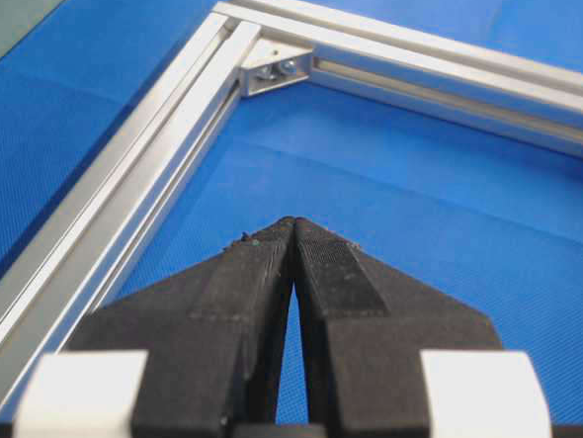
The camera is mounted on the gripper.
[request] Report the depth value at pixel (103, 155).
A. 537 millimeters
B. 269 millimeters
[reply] B
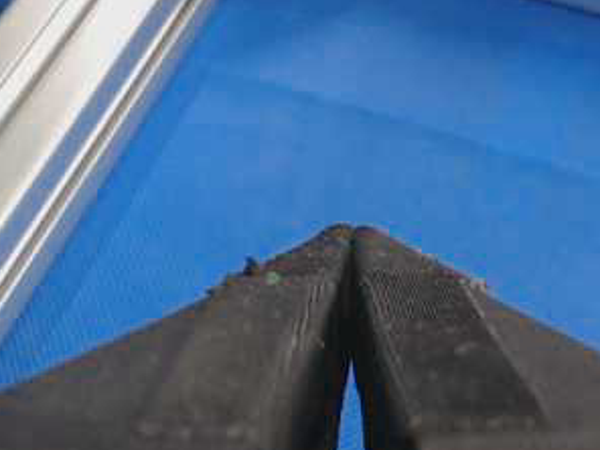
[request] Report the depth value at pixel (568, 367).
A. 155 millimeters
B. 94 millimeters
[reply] B
